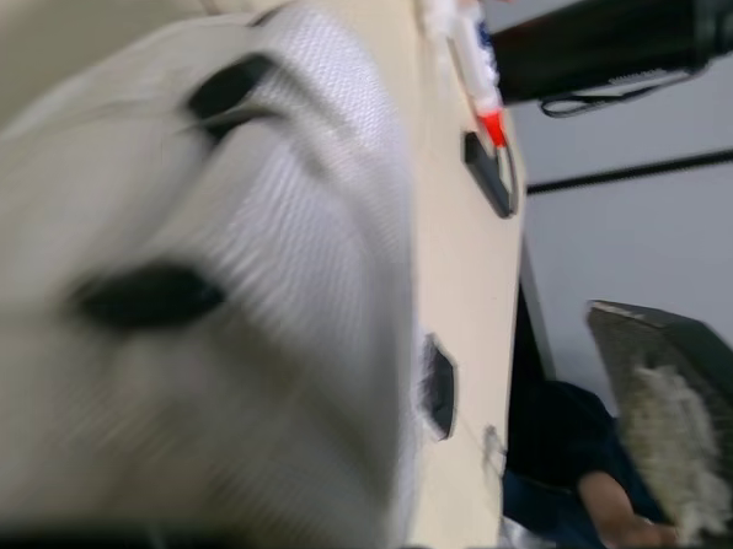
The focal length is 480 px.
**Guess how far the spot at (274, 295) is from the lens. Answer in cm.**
9.9cm.

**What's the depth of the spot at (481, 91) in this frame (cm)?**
40.6cm.

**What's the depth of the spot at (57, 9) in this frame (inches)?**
4.0in.

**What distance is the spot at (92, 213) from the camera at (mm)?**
97mm.

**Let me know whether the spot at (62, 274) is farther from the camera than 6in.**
No.

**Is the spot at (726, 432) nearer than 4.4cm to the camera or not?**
No.

